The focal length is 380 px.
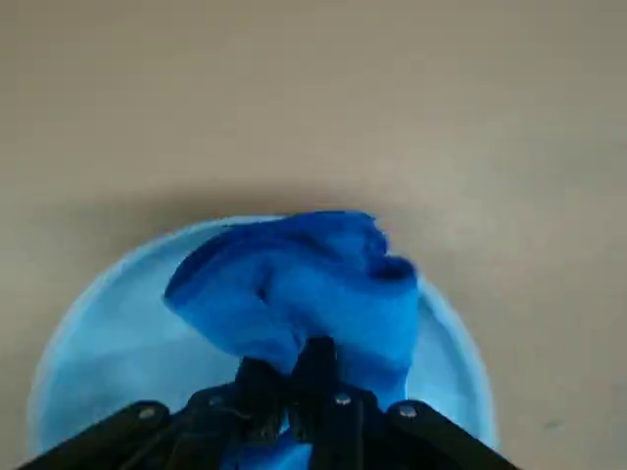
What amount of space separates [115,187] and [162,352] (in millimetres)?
85

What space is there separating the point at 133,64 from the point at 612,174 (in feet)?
0.783

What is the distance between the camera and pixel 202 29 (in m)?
0.180

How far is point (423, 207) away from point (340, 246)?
6.0 centimetres

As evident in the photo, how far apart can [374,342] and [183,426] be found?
7.4cm

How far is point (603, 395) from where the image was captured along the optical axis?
18.9cm

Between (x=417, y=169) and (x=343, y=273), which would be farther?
(x=417, y=169)

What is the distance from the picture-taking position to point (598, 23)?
0.178 meters

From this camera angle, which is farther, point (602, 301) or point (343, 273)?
point (602, 301)

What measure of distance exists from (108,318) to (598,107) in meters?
0.250

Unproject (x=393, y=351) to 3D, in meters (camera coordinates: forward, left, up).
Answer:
(0.144, -0.029, -0.043)

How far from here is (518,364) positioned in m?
0.189

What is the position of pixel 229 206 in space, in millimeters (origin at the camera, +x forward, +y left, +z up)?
(186, 43, 16)

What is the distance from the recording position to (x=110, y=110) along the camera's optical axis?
183mm

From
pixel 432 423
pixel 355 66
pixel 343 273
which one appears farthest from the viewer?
pixel 355 66

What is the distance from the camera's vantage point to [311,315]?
0.141 meters

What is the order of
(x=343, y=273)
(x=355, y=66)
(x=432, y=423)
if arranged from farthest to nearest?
(x=355, y=66)
(x=343, y=273)
(x=432, y=423)

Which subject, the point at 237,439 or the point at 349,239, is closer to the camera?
the point at 237,439

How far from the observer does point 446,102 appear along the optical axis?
18.2 cm

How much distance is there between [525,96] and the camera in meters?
0.181

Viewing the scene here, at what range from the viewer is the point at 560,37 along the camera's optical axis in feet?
0.586

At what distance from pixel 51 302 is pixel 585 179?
27.1 centimetres

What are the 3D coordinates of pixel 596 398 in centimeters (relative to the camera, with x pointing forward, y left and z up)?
(18.9, -14.1, -8.0)
